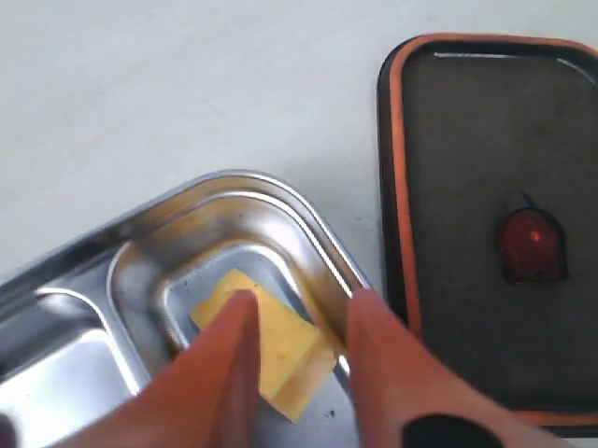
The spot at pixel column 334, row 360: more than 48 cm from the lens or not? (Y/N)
N

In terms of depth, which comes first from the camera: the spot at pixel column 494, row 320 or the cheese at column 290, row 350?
the cheese at column 290, row 350

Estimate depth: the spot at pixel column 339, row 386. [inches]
8.6 in

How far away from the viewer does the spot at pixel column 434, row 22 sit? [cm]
28.9 cm

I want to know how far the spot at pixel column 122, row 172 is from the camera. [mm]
245 mm

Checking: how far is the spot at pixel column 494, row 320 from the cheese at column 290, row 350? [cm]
11.2 cm

